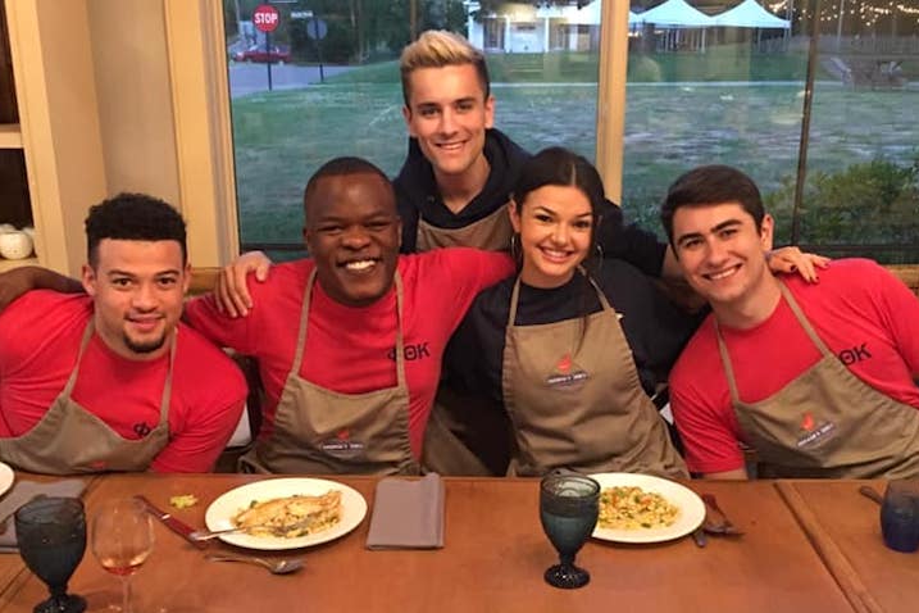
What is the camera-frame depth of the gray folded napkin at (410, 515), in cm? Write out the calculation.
Opposite edges: (371, 511), (444, 511)
Actual span parallel to the image plane ~ 12.6 cm
Span in pixels = 444 - 371 = 73 px
Focal length ~ 990 px
Distance = focal length * actual span / span in pixels = 990 * 12.6 / 73 = 170.9 cm
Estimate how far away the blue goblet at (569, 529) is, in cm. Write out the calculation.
Opposite edges: (570, 471), (566, 589)
Actual span parallel to the image plane ~ 17.7 cm
Span in pixels = sqrt((570 - 566)**2 + (589 - 471)**2) = 118 px
Distance = focal length * actual span / span in pixels = 990 * 17.7 / 118 = 148.5 cm
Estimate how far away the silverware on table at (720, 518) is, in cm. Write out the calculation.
Opposite edges: (712, 494), (712, 535)
Actual span parallel to the image plane ~ 6.9 cm
Span in pixels = 535 - 494 = 41 px
Distance = focal length * actual span / span in pixels = 990 * 6.9 / 41 = 166.6 cm
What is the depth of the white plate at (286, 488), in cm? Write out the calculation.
Opposite edges: (204, 513), (367, 513)
Actual span parallel to the image plane ~ 28.5 cm
Span in pixels = 367 - 204 = 163 px
Distance = focal length * actual span / span in pixels = 990 * 28.5 / 163 = 173.1 cm
